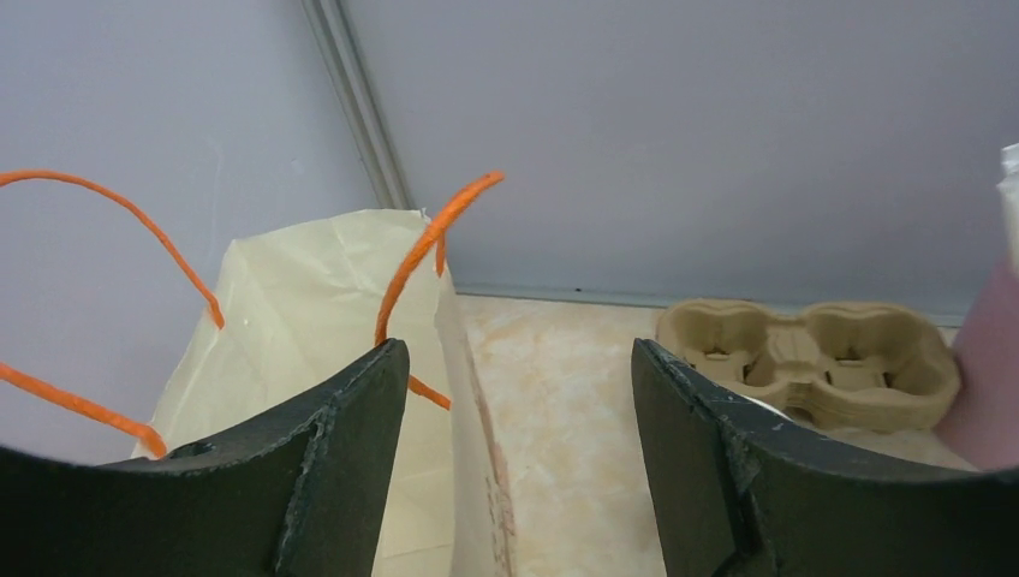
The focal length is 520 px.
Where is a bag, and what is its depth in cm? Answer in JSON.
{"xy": [305, 307], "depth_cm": 32.5}
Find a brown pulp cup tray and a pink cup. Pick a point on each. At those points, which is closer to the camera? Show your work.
Brown pulp cup tray: pixel (847, 363), depth ≈ 43.6 cm
Pink cup: pixel (978, 429), depth ≈ 38.2 cm
Compare the depths: 38.2 < 43.6
Closer: pink cup
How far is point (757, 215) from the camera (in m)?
0.558
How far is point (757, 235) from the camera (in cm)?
57.4
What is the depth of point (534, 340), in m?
0.573
